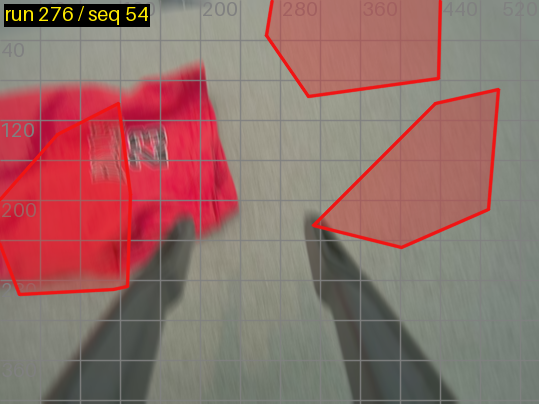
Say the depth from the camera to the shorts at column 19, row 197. 18 cm.
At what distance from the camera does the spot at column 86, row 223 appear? 17 cm.
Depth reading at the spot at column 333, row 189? 23 cm.
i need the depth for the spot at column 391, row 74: 29 cm.
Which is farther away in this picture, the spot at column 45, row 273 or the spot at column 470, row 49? The spot at column 470, row 49.
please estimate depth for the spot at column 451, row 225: 23 cm.
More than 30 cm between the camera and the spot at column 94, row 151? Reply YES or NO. NO.
